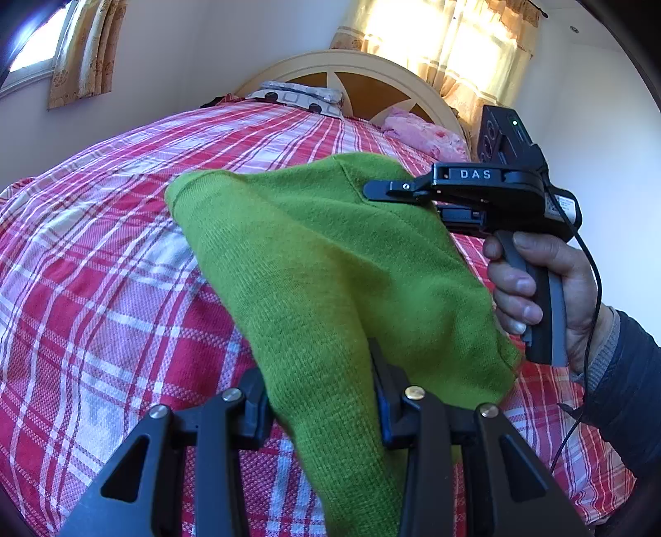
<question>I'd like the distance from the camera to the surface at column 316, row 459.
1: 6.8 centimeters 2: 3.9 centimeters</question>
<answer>1</answer>
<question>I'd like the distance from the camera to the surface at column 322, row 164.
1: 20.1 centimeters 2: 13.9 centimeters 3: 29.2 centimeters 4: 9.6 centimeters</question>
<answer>1</answer>
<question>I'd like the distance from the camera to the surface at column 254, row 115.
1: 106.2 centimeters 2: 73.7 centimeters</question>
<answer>2</answer>
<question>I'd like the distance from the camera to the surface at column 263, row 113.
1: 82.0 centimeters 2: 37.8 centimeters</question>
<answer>1</answer>
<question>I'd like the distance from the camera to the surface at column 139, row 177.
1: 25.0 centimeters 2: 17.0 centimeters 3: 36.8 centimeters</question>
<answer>1</answer>
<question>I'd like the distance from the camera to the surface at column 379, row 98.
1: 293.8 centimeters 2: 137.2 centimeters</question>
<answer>2</answer>
